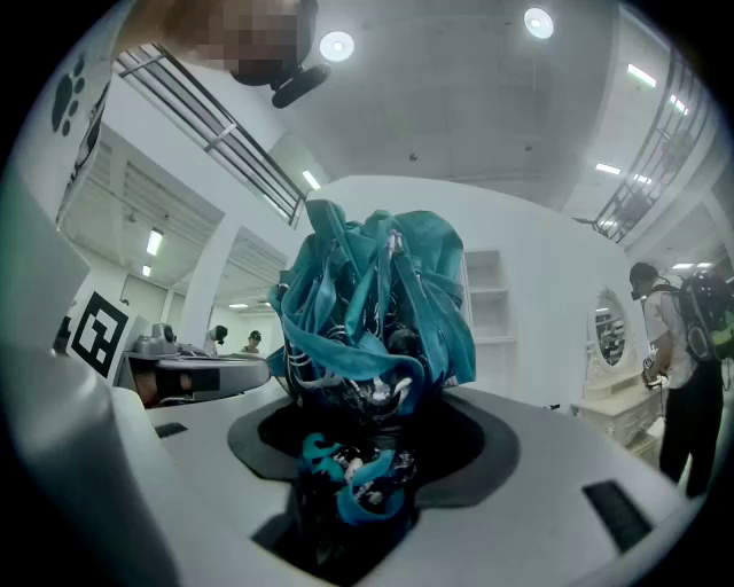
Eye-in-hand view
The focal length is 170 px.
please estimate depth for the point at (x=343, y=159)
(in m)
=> ~3.602 meters
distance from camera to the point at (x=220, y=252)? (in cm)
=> ~152.8 centimeters
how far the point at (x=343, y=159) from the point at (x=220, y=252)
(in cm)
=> ~368.0 centimeters
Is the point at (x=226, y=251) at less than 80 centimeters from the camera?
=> nope
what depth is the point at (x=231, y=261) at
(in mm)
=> ~2351 millimeters
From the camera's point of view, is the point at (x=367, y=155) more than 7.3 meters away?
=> nope
